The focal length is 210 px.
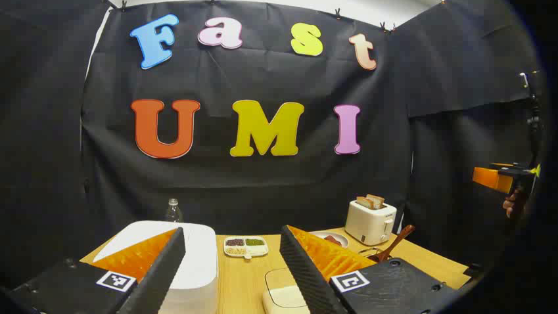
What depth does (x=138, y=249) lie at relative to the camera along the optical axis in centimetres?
9.5

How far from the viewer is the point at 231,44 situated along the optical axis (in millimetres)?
834

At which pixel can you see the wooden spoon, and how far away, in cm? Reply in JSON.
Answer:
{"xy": [399, 238], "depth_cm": 40.7}

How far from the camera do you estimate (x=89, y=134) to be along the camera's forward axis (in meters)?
0.651

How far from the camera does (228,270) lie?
513 millimetres

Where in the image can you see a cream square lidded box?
(284,295)

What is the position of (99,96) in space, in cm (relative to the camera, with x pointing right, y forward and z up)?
(-80.6, 65.6, 29.8)

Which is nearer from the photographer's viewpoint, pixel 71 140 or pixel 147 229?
pixel 147 229

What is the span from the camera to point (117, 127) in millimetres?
722

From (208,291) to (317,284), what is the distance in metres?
0.282

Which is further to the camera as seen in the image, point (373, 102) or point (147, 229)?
point (373, 102)

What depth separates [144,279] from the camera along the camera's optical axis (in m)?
0.068

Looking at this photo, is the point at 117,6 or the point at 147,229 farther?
the point at 117,6

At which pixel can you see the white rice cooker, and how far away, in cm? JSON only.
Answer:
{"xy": [190, 280], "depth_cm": 25.1}

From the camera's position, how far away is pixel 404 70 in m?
0.942

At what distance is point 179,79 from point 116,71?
1.124 ft

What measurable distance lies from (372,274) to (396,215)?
1174 mm

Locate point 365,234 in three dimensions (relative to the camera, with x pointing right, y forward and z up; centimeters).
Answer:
(31.7, 65.6, -31.4)

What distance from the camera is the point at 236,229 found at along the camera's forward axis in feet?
3.098

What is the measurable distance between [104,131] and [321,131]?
101.6 cm
